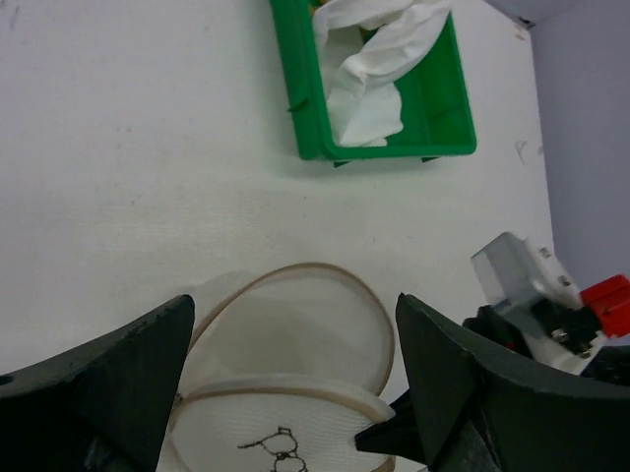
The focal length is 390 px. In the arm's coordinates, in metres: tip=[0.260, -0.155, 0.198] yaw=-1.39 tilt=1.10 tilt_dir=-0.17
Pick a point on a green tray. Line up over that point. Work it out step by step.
Green tray: at (438, 130)
Spot straight below the gripper: (173, 299)
Gap right in the image ≈ 0.322 m
Gap up in the image ≈ 0.222 m
Image right, in the arm's axes = (cos(yaw), sin(yaw)) = (cos(-1.39), sin(-1.39)) = (0.180, -0.984)
Image up, in the arm's axes = (-sin(yaw), cos(yaw)) = (0.984, 0.180)
Move = gap right × image right + gap up × image up = 0.322 × (0.180, -0.984) + 0.222 × (0.984, 0.180) = (0.276, -0.277) m
Goal = tip + move = (0.260, -0.155) + (0.276, -0.277) = (0.536, -0.432) m
Distance to move = √(0.276² + (-0.277)²) = 0.391 m
Already lined up (within 0.02 m)? 0.391 ≥ 0.02, so no
